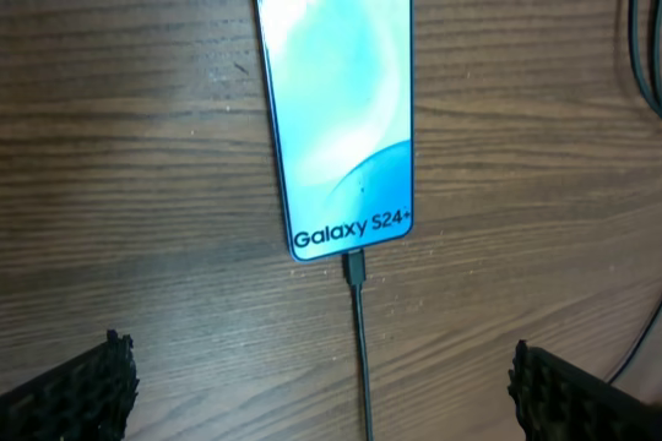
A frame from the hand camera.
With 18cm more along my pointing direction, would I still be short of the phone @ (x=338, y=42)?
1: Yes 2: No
2
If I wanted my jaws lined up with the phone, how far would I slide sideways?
right: 0.6cm
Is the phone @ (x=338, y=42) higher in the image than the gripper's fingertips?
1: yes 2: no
1
